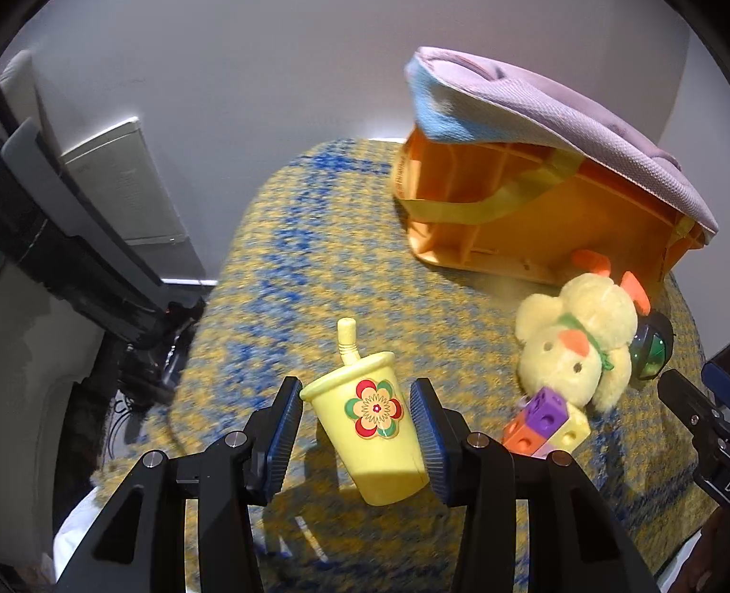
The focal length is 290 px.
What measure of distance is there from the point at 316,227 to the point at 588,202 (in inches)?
8.31

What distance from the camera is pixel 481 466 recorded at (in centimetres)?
6.3

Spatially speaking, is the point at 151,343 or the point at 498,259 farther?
the point at 151,343

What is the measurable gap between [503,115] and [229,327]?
202mm

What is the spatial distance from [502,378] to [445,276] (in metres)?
0.086

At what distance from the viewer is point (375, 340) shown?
0.180 metres

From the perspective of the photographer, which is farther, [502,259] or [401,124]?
[401,124]

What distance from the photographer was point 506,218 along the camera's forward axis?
180 mm

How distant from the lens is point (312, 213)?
0.248 m

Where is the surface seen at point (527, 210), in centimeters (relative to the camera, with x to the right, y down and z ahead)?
(11.0, -5.9, 16.9)

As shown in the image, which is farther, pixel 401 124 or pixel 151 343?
pixel 151 343

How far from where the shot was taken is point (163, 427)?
131 mm

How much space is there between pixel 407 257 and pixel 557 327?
4.75 inches

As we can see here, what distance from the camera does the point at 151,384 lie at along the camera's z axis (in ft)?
1.683

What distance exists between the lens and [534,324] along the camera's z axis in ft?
0.573

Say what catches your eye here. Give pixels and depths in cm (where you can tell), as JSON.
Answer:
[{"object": "yellow toy cup", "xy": [371, 415], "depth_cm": 9.6}, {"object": "woven yellow-blue seat", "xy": [312, 255], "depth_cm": 21.8}, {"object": "yellow plush chick", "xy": [581, 341], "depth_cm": 13.4}, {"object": "black-green ball", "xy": [652, 348]}]

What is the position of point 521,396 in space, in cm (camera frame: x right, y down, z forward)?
(10.3, 6.4, 16.5)

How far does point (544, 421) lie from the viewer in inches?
4.92
